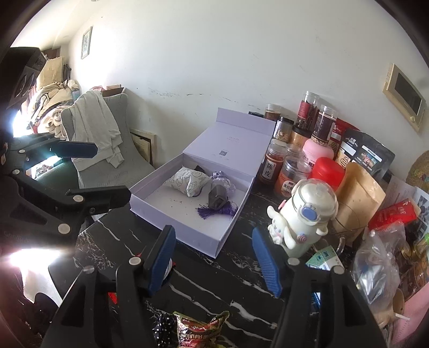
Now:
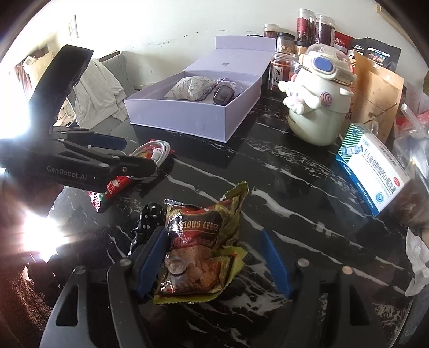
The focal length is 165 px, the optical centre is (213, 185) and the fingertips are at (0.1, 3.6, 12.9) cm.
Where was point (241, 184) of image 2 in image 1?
[225, 312]
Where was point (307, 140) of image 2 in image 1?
[280, 256]
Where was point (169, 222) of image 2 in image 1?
[180, 332]
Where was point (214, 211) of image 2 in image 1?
[209, 330]
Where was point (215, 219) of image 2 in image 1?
[209, 333]
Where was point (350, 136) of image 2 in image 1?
[315, 260]
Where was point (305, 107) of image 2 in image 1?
[283, 241]
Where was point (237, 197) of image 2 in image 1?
[221, 318]
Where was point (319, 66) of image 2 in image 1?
[305, 215]
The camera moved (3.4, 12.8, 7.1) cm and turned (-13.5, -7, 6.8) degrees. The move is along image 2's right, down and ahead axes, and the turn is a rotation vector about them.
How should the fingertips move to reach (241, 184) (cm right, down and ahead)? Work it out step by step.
Same point in image 1: (225, 312)
Lens distortion: too large to triangulate
Estimated depth ≈ 14.0 cm
Right of the camera = (x - centre x) · depth / focal length = (241 - 213) · 14.0 / 165 = 2.4 cm
Down from the camera = (y - centre y) · depth / focal length = (184 - 185) · 14.0 / 165 = -0.1 cm
From the fingertips = (right, down, depth) - fingertips = (2.4, -0.1, 14.0) - (0.1, 3.6, 12.9) = (2.3, -3.7, 1.1) cm
Between the fingers? no
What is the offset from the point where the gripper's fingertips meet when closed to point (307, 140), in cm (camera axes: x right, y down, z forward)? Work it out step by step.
Same point in image 1: (280, 256)
Lens distortion: too large to triangulate
Estimated depth ≈ 22.9 cm
Right of the camera ≈ 15.3 cm
Down from the camera ≈ -7.2 cm
From the fingertips = (right, down, depth) - fingertips = (15.3, -7.2, 22.9) - (0.1, 3.6, 12.9) = (15.2, -10.8, 10.0) cm
Between the fingers? no
